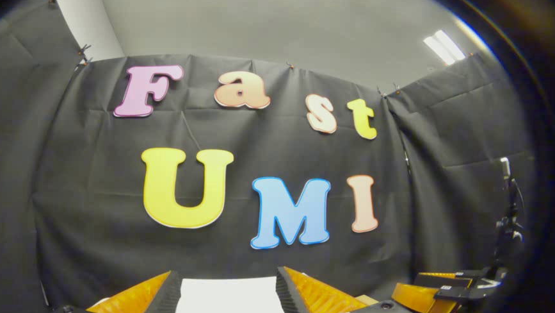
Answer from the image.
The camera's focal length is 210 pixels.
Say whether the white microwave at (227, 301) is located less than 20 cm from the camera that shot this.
no

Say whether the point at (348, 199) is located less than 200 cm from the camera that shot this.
yes

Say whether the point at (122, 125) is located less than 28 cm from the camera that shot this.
no

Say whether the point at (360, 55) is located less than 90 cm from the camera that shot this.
no

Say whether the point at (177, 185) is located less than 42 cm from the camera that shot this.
no

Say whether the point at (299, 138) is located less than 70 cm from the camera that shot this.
no

